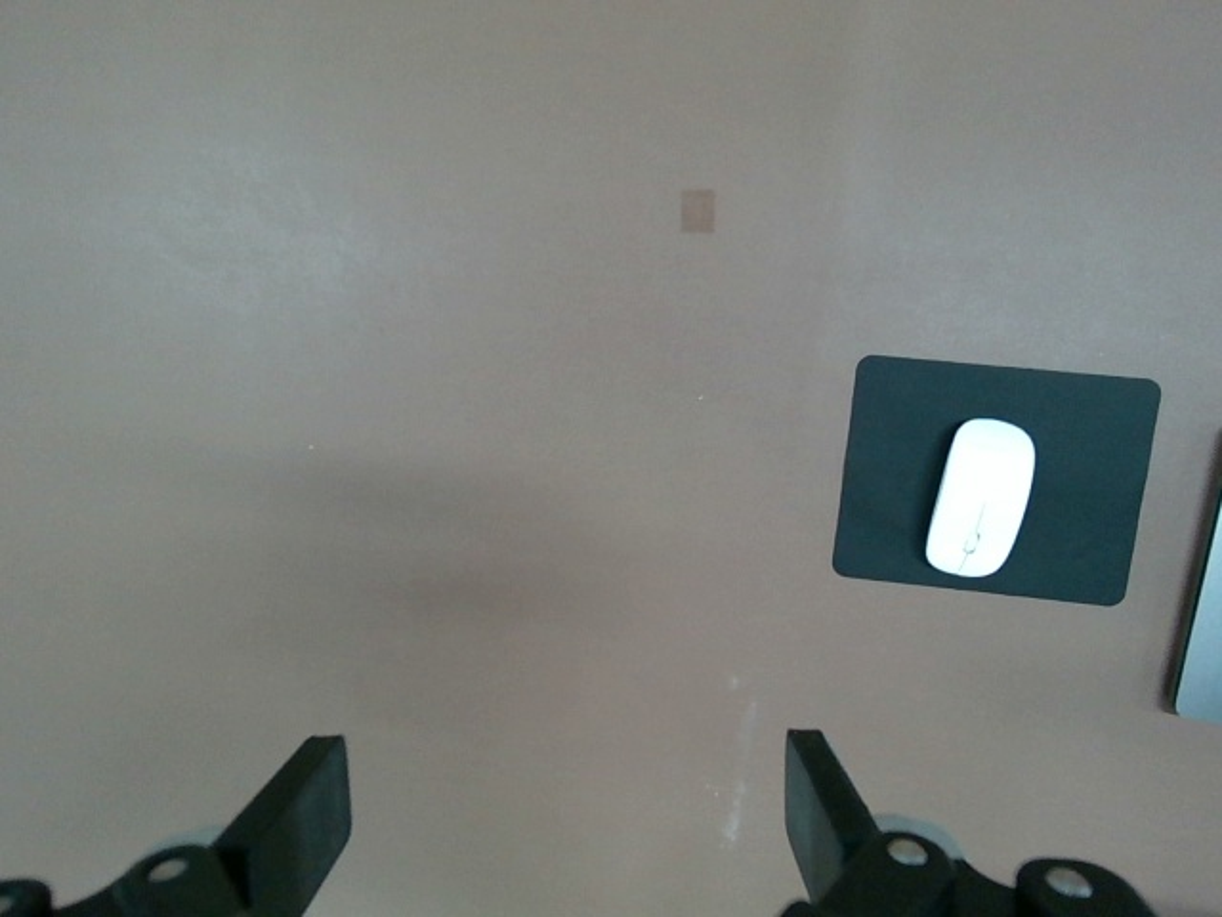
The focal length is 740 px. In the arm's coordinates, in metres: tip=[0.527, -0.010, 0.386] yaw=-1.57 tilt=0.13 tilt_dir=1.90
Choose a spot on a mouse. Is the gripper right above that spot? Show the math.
Mouse: pixel (990, 463)
Where the gripper would land: (668, 481)
Offset right in the picture ~ 0.223 m
Offset up in the picture ~ 0.014 m
Picture right, in the arm's axes = (cos(yaw), sin(yaw)) = (cos(-1.57), sin(-1.57)) = (0.001, -1.000)
Picture up, in the arm's axes = (-sin(yaw), cos(yaw)) = (1.000, 0.001)
Move = offset right * picture right + offset up * picture up = 0.223 * (0.001, -1.000) + 0.014 * (1.000, 0.001) = (0.014, -0.223) m
Goal = tip + move = (0.527, -0.010) + (0.014, -0.223) = (0.541, -0.233) m
Length of the move = sqrt(0.014**2 + (-0.223)**2) = 0.223 m
Lined up (within 0.02 m)? 0.223 >= 0.02, so no
